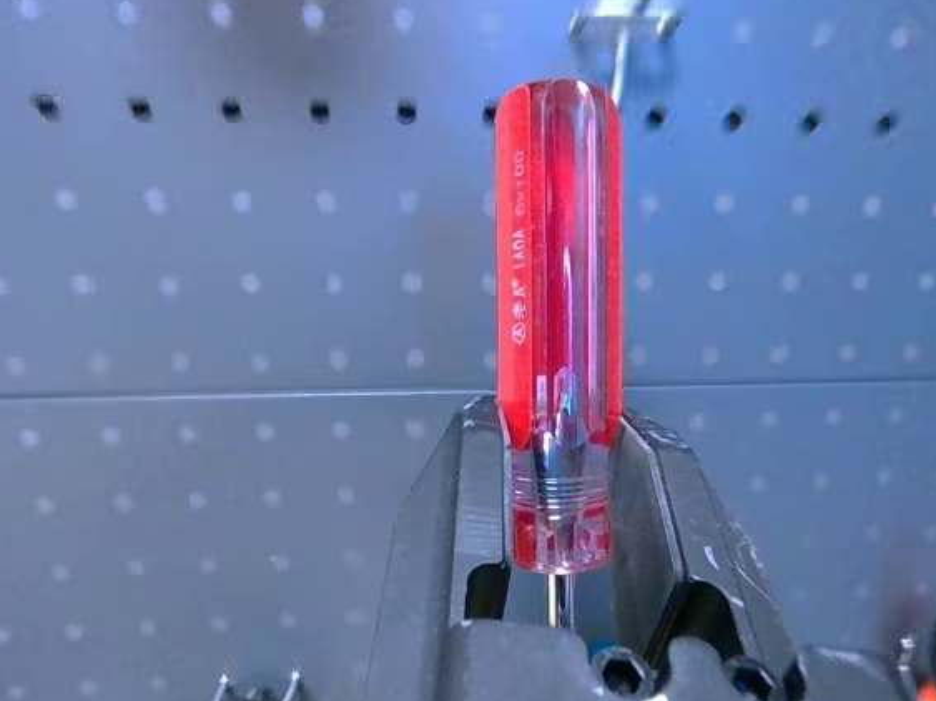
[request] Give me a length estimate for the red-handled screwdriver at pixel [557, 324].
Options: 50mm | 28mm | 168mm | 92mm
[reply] 92mm
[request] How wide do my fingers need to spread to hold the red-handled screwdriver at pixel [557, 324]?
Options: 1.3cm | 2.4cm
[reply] 2.4cm
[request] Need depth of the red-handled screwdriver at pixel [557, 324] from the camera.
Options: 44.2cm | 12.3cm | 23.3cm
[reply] 12.3cm
